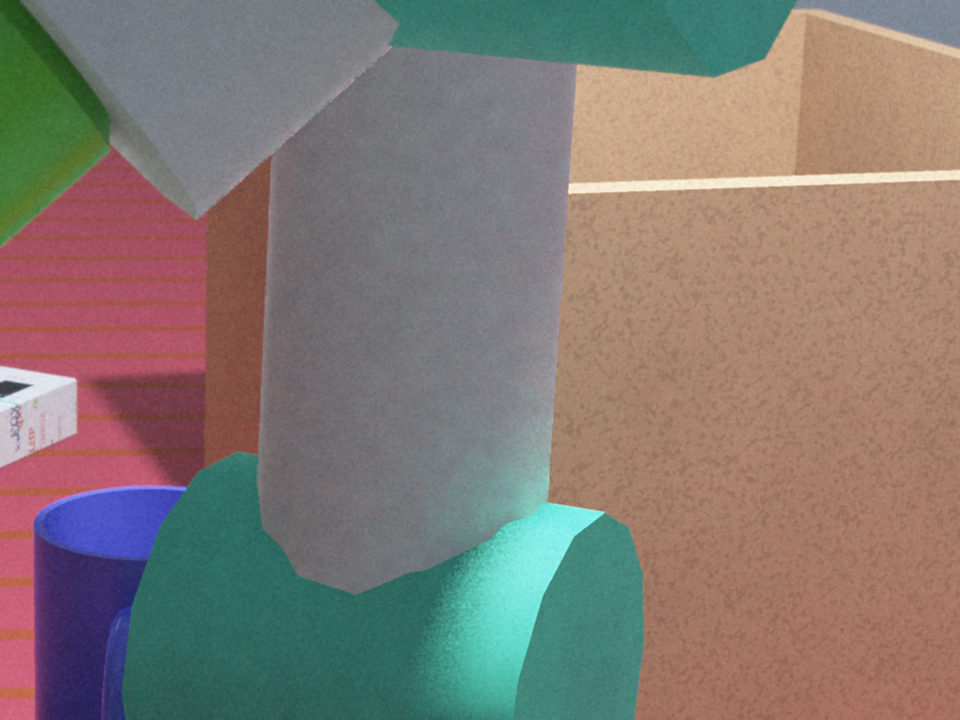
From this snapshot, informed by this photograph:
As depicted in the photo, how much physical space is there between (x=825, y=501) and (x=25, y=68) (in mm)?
539

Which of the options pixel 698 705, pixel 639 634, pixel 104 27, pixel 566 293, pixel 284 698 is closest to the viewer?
pixel 104 27

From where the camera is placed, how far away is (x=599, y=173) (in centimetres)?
120.2

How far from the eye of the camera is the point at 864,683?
2.813ft

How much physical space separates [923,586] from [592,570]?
0.213 meters

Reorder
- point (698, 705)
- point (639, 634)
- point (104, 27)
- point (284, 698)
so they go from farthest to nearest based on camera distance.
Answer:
point (698, 705)
point (639, 634)
point (284, 698)
point (104, 27)

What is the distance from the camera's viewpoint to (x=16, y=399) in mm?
1223

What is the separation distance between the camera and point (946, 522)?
852mm

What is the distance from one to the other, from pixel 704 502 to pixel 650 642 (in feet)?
0.159

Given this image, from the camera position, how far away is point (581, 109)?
1.191 m

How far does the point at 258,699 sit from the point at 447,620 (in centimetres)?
5.5

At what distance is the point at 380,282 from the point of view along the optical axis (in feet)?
2.113

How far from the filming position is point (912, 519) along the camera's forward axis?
2.779 feet

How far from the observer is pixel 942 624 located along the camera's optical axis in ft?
2.828

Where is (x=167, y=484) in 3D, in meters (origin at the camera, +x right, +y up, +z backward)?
(-0.145, -0.058, -1.199)

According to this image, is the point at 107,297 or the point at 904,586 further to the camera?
the point at 107,297

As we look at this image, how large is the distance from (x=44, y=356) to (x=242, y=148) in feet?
3.569

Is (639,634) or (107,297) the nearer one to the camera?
(639,634)

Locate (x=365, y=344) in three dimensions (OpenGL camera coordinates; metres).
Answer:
(-0.029, 0.004, -0.648)

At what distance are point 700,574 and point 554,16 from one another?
0.512 m

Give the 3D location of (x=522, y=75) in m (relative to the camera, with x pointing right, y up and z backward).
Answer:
(0.011, 0.071, -0.641)

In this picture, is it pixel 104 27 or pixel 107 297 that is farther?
pixel 107 297

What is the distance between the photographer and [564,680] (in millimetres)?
670
